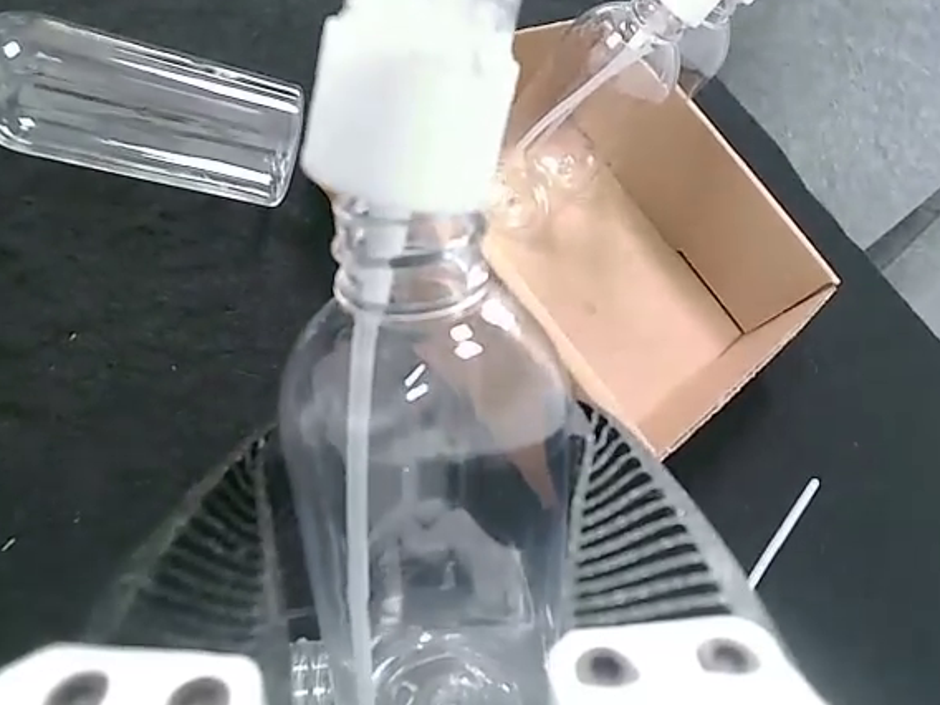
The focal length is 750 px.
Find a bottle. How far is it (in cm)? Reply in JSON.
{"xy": [58, 90], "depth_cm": 22.0}
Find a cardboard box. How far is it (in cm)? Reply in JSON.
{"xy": [672, 280], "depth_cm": 34.5}
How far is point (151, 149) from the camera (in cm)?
23.8
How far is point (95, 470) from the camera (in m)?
0.21
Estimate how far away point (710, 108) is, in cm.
41.7
